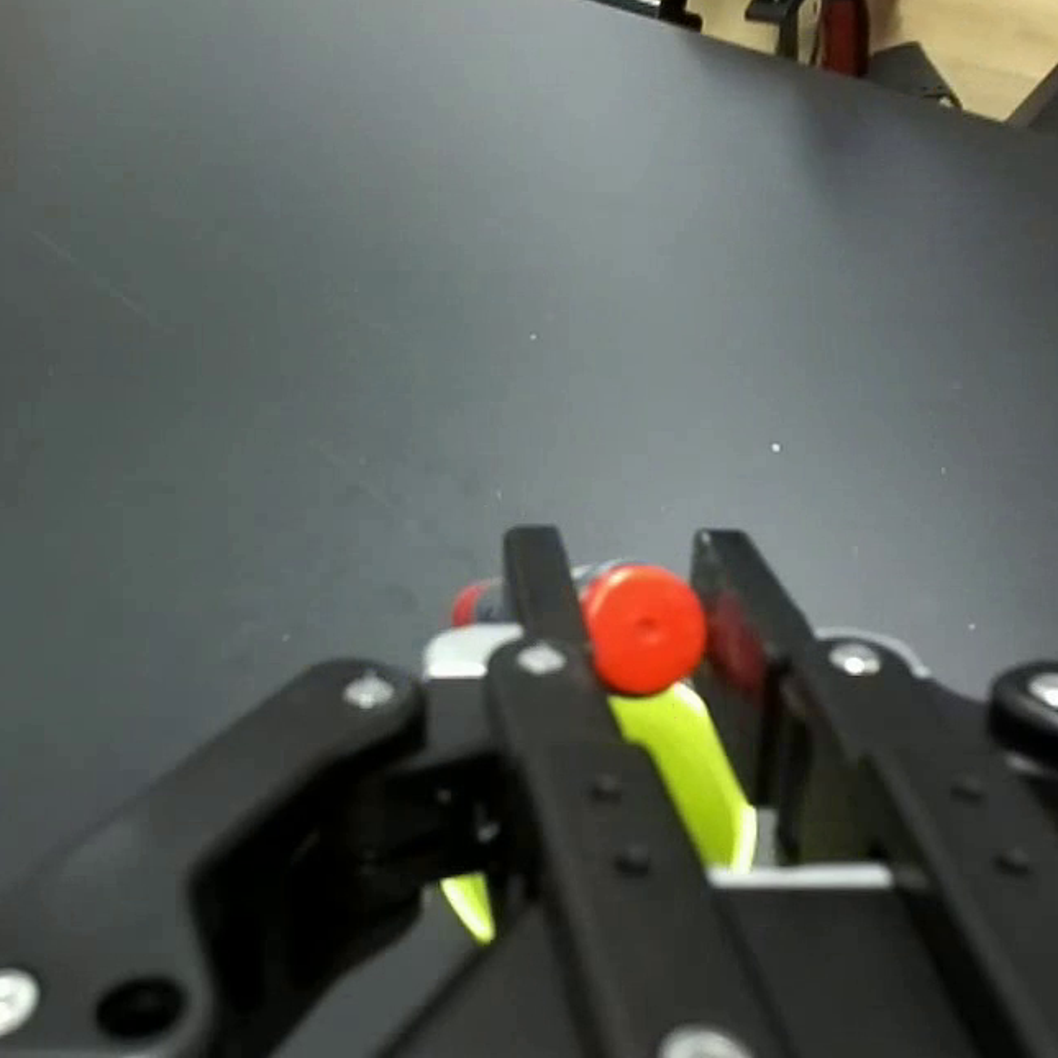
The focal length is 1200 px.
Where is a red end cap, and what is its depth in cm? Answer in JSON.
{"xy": [642, 604], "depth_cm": 15.2}
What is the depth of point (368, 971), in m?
0.402
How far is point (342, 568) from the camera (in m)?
0.494
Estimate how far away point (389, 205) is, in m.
0.616
